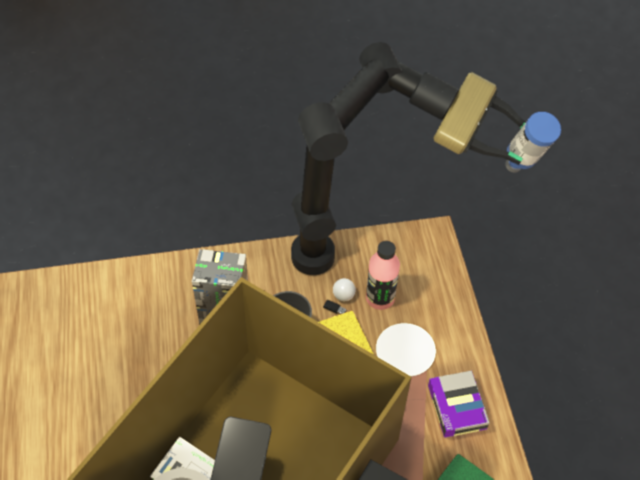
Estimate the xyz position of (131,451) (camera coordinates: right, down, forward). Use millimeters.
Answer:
(-273, 307, 1347)

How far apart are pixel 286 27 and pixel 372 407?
204.7 cm

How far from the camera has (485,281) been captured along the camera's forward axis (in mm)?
2625

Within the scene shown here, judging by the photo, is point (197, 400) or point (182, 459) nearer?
point (182, 459)

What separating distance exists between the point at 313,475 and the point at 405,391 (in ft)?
0.778

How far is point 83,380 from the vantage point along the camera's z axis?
1548 millimetres

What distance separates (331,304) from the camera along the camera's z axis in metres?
1.630

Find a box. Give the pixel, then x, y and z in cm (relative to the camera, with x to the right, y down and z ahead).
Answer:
(458, 404), at (22.4, 26.6, 150.3)

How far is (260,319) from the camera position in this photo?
1461mm

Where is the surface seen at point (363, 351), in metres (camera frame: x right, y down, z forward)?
(0.063, 0.161, 1.338)

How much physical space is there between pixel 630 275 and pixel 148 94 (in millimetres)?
1600

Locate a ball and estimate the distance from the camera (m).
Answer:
(344, 289), 1.616 m

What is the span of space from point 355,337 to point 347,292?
8.6 centimetres

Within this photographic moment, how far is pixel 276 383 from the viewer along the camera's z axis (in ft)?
5.073

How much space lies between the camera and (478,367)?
1.574m

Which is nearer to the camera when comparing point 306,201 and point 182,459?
point 182,459

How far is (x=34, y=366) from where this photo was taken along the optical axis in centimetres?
156.1

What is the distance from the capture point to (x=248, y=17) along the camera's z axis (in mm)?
3252
